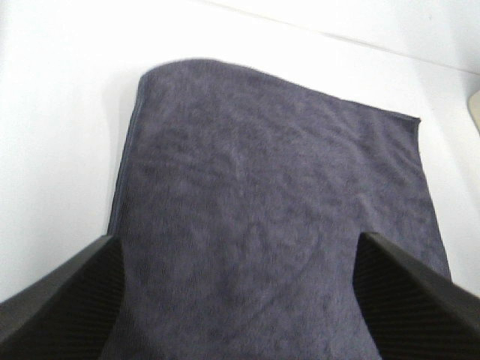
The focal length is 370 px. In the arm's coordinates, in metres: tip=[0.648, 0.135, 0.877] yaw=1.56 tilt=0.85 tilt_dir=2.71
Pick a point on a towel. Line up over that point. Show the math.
Towel: pixel (277, 209)
Spot straight below the gripper: (135, 288)
Gap right in the picture ≈ 0.117 m
Gap up in the picture ≈ 0.069 m
Picture right, in the arm's axes = (cos(yaw), sin(yaw)) = (cos(1.56), sin(1.56)) = (0.011, 1.000)
Picture up, in the arm's axes = (-sin(yaw), cos(yaw)) = (-1.000, 0.011)
Move = gap right · picture right + gap up · picture up = 0.117 · (0.011, 1.000) + 0.069 · (-1.000, 0.011) = (-0.068, 0.118) m
Goal = tip + move = (0.648, 0.135) + (-0.068, 0.118) = (0.580, 0.253) m
Length of the move = √((-0.068)² + 0.118²) = 0.136 m
Lined up to begin with (within 0.02 m)? 0.136 ≥ 0.02, so no
